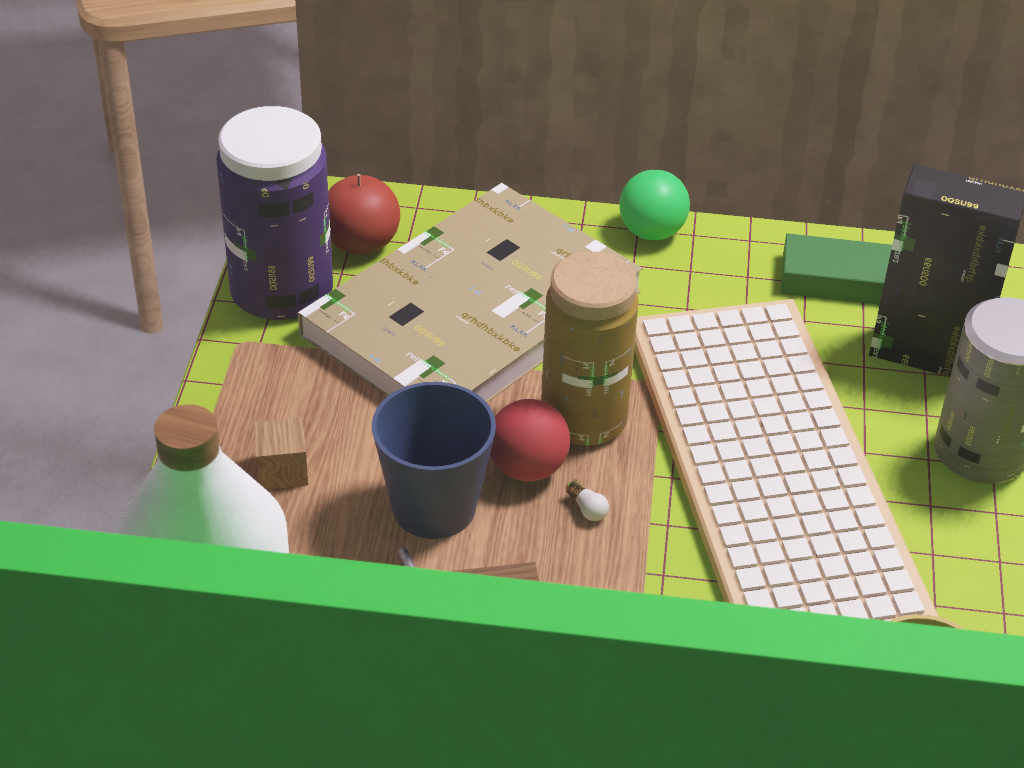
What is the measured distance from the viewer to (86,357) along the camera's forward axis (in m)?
2.346

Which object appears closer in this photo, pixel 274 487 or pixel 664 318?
pixel 274 487

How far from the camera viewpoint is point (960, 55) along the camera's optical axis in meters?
1.644

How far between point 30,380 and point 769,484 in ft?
4.171

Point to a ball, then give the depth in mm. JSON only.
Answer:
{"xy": [529, 440], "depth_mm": 1279}

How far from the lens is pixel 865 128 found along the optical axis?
170.8cm

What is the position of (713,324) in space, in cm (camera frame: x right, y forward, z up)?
(15.0, 141.5, 4.4)

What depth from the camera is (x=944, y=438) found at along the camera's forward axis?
132.4cm

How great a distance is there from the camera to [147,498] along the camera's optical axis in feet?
3.064

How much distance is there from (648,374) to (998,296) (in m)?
0.253

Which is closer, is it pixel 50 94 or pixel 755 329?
pixel 755 329

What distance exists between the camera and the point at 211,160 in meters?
2.637

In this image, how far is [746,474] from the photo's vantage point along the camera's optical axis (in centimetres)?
130.5

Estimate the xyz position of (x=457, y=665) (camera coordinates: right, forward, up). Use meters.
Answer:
(-0.018, 0.623, -0.092)

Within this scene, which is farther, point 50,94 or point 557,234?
point 50,94

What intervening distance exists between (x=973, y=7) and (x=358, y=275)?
23.07 inches

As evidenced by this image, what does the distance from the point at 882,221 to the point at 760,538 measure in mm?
601

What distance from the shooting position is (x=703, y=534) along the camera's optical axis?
1.277 m
